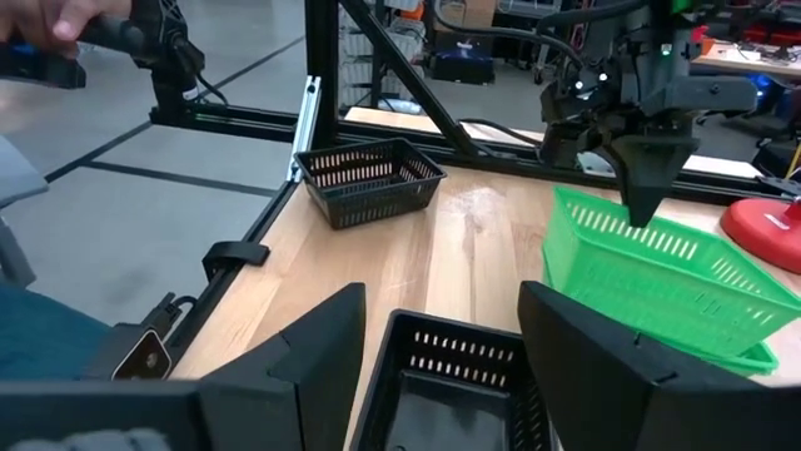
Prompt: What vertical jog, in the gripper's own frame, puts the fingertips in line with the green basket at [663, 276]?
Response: 7.0 cm down

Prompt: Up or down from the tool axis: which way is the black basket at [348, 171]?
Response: down

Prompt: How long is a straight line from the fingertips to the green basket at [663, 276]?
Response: 23.4 cm

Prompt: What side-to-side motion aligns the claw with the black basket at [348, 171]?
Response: 7.9 cm to the left

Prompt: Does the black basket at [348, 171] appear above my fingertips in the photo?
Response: yes

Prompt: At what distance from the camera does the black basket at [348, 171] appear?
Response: 52.9 cm

